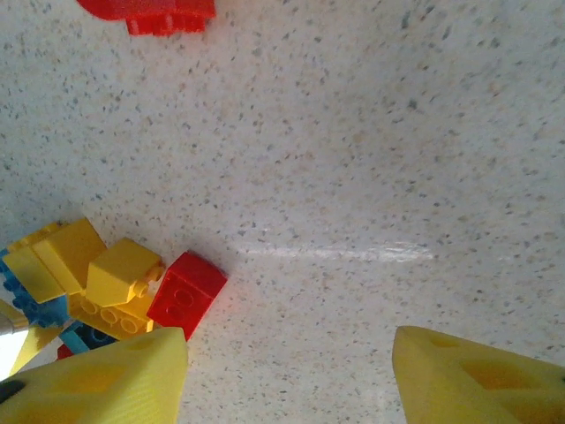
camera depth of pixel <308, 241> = 18.9 cm
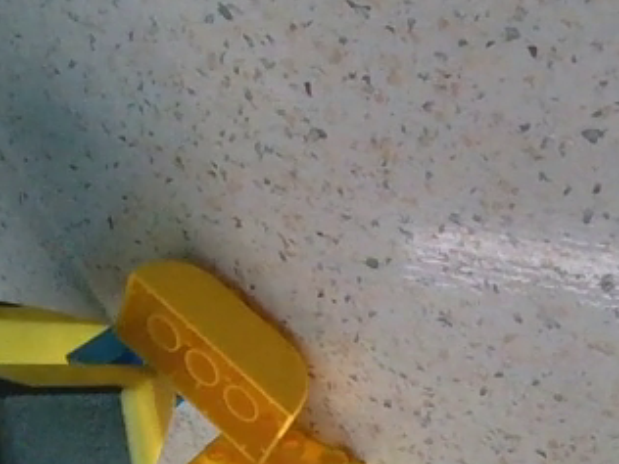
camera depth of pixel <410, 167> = 18.4 cm
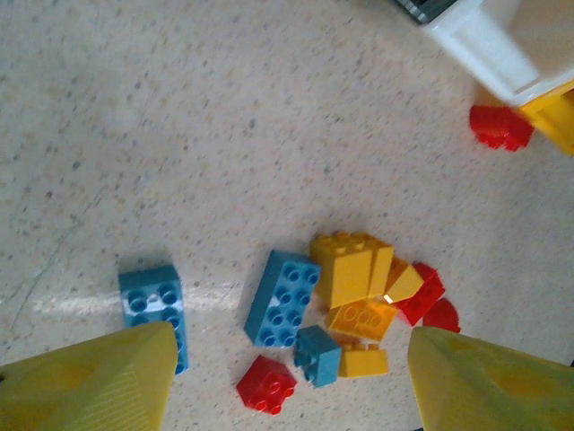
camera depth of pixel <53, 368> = 6.9 cm
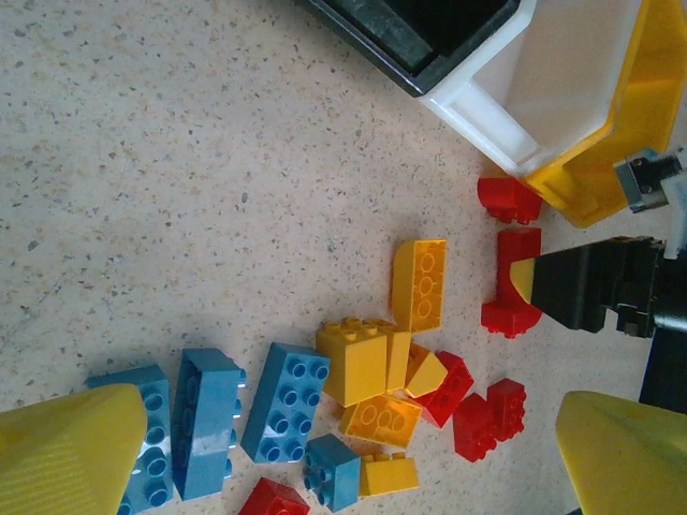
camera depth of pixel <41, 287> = 17.4 cm
